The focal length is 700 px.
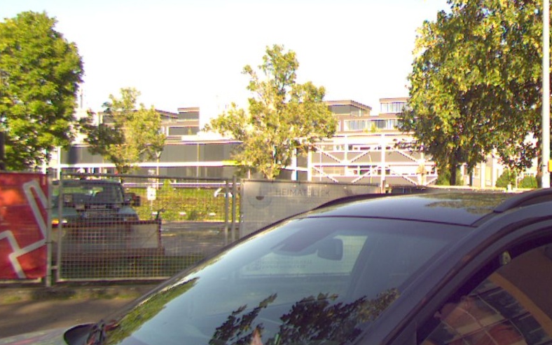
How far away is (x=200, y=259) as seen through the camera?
2.86 meters

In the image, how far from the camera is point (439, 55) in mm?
17527

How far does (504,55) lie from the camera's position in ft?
52.5

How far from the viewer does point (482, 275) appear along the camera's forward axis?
3.61 metres

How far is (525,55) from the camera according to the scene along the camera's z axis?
16231 millimetres

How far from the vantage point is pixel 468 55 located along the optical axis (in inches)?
619

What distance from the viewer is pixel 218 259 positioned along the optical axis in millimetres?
2603

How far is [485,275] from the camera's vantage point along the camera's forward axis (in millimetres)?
3599

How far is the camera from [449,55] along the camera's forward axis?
1698 cm
